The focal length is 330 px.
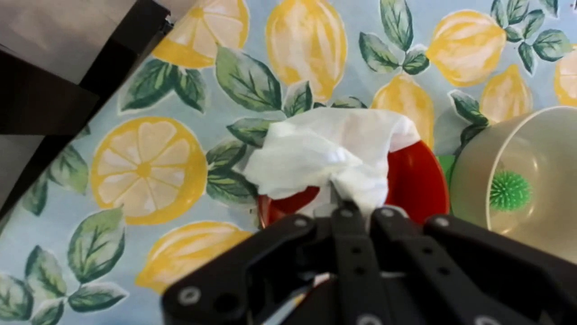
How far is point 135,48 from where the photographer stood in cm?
82.4

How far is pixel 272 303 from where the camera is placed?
0.109 metres

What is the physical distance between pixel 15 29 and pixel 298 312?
109.6 cm

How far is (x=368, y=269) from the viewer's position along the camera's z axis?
0.090 meters

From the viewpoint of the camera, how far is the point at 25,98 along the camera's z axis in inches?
17.87

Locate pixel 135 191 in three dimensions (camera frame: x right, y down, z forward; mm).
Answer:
(-109, 20, 233)

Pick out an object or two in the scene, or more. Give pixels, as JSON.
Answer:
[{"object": "tissue", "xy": [316, 153]}]

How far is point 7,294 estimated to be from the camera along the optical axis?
0.706 ft

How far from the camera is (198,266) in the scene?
0.250 meters

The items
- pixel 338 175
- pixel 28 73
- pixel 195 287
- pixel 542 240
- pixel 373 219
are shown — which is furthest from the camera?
pixel 28 73

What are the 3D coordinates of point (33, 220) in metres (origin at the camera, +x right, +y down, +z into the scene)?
(-0.168, 0.038, 0.217)

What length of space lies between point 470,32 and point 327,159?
24.7 cm

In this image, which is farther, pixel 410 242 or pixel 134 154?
pixel 134 154

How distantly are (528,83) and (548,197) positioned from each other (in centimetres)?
11.5

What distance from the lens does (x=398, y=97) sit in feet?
0.955

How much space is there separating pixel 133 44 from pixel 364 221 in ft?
2.846

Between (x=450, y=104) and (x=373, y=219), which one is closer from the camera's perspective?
(x=373, y=219)

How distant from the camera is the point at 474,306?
0.074m
